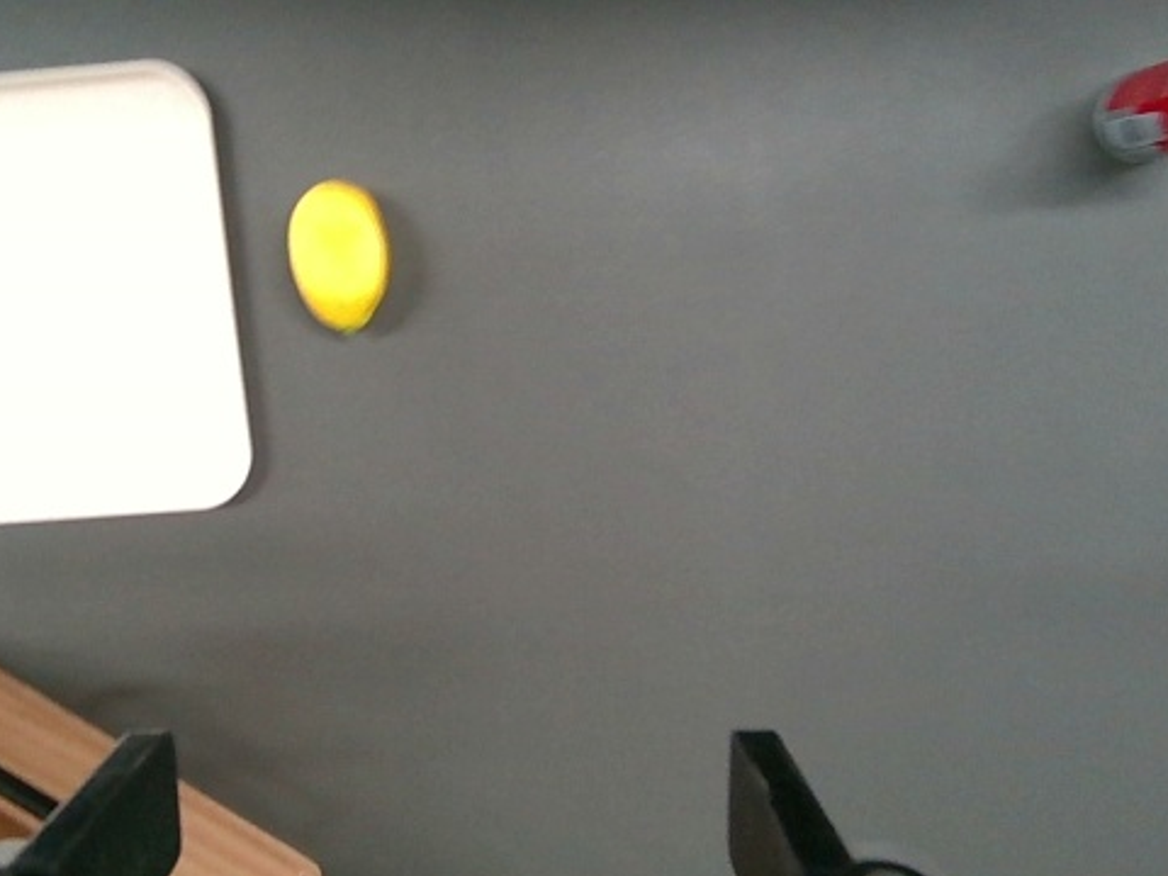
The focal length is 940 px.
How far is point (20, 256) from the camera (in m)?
0.568
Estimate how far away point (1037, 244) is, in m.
0.566
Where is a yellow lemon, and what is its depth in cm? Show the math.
Location: (337, 237)
Edge pixels: (338, 181), (338, 329)
Apparent size = 329 - 181 = 148 px
Real size ~ 8.4 cm
Distance from the camera = focal length * real size / apparent size = 940 * 8.4 / 148 = 53.4 cm
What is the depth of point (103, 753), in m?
0.610
